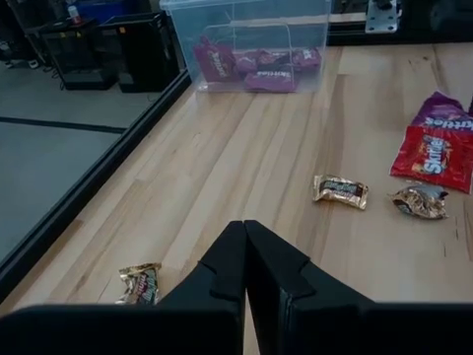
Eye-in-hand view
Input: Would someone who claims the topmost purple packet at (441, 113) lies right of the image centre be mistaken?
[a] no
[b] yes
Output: [a]
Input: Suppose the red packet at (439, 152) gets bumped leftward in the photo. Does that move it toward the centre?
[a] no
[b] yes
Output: [b]
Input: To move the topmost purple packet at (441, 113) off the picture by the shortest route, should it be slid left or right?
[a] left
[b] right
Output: [b]
